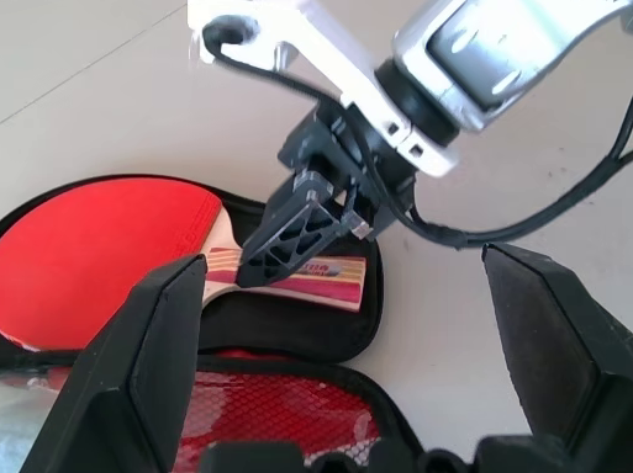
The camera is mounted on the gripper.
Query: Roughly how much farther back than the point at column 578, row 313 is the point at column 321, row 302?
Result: 20.3 cm
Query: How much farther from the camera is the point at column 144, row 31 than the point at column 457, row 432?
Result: 33.8 cm
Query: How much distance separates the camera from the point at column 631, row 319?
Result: 28.5 cm
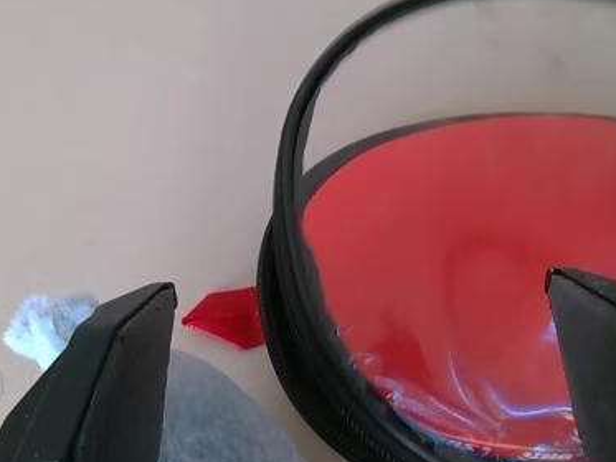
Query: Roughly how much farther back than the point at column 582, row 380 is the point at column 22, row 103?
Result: 27.7 cm
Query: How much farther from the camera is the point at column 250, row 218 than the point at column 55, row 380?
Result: 21.1 cm
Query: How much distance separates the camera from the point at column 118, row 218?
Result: 30.6 cm
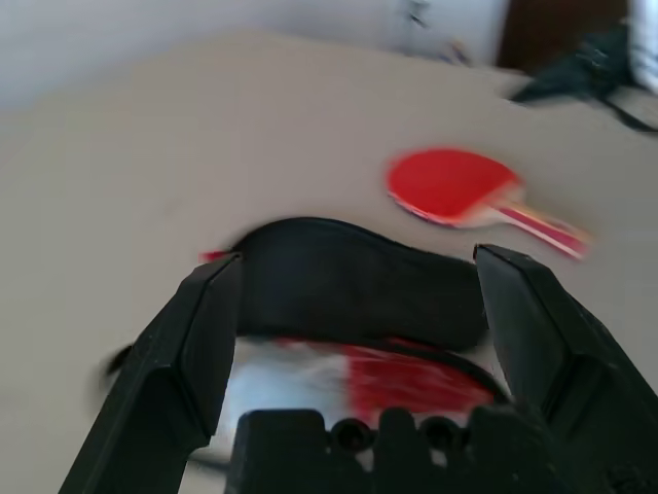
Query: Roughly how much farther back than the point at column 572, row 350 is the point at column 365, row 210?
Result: 40.8 cm
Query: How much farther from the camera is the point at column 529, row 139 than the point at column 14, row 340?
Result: 23.4 cm
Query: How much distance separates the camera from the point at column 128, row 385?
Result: 7.2 cm
